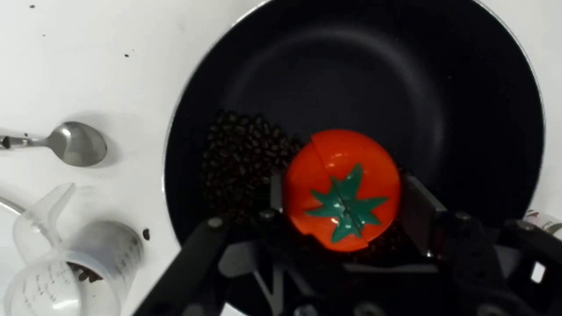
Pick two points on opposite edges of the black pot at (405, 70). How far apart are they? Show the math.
Real span ≈ 22.1 cm
Edge pixels: (172, 123), (541, 105)
Span in the image = √((541 − 172)² + (123 − 105)²) = 369 px
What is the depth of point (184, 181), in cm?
23.6
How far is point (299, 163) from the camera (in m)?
0.151
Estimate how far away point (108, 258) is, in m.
0.258
